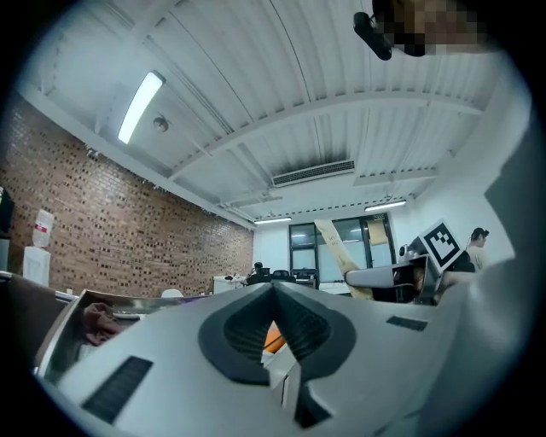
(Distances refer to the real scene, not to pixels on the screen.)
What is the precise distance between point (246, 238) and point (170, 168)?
4145 millimetres

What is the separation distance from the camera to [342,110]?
1344 mm

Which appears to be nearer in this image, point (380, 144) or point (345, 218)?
point (380, 144)

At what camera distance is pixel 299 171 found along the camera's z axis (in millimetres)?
2589

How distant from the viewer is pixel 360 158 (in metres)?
2.293

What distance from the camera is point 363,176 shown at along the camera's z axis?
3.081 m

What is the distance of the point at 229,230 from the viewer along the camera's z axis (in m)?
4.781

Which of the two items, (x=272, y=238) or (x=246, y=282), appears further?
(x=272, y=238)

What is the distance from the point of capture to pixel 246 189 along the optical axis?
3644 millimetres

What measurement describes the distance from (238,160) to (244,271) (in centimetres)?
456.6

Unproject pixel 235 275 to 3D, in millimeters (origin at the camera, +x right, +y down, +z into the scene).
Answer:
(-1598, 2289, 4780)

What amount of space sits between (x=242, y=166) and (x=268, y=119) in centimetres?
128.6

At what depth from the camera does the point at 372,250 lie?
455.3 centimetres

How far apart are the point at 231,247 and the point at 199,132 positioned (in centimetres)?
396.8

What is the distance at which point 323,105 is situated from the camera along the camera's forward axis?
1.335 meters

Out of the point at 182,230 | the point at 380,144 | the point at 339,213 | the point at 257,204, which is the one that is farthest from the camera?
the point at 339,213

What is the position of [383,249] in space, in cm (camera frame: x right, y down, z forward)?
(450.1, 131.4, 436.8)

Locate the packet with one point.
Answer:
(339, 253)
